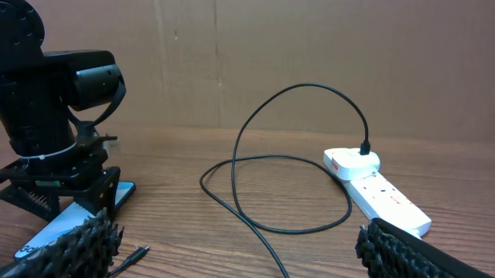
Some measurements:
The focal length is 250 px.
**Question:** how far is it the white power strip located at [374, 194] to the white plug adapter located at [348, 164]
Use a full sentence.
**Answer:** The Euclidean distance from the white power strip located at [374, 194] to the white plug adapter located at [348, 164] measures 55 millimetres.

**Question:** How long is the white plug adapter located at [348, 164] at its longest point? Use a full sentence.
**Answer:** In the real world, the longest dimension of the white plug adapter located at [348, 164] is about 81 millimetres.

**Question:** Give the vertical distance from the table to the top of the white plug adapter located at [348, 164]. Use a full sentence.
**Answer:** The top of the white plug adapter located at [348, 164] is 58 millimetres above the table.

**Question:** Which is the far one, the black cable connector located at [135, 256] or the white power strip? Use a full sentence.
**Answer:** Of the black cable connector located at [135, 256] and the white power strip, the more distant from the viewpoint is the white power strip.

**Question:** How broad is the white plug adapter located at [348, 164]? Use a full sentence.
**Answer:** The real-world width of the white plug adapter located at [348, 164] is close to 50 millimetres.

